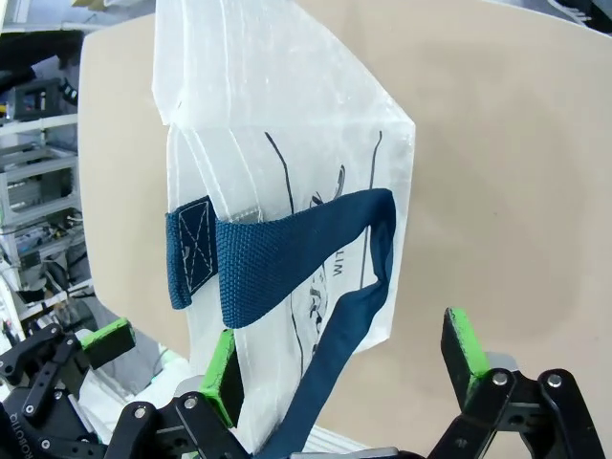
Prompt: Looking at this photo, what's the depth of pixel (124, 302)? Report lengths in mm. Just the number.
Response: 646

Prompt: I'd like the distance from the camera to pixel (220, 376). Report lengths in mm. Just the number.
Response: 101

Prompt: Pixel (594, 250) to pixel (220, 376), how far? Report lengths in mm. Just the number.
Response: 355

